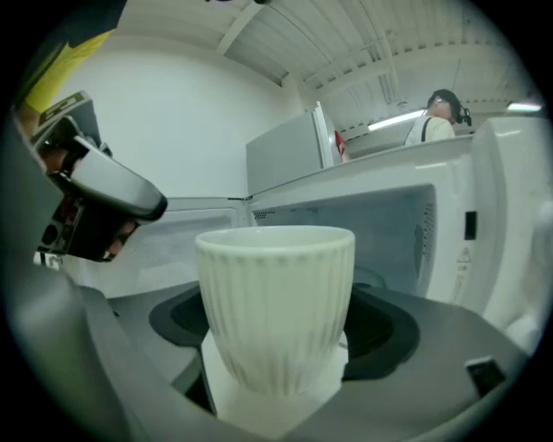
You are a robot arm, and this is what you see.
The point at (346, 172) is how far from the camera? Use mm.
Its depth is about 123 millimetres.

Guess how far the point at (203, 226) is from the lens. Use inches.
Close to 8.4 inches.

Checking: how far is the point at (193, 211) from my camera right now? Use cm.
Estimated at 19.6 centimetres.

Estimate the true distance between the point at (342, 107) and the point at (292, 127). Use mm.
2515 millimetres or so.

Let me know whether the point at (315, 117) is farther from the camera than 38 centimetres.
Yes.

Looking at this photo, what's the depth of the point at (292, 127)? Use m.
It's about 0.616 metres away.

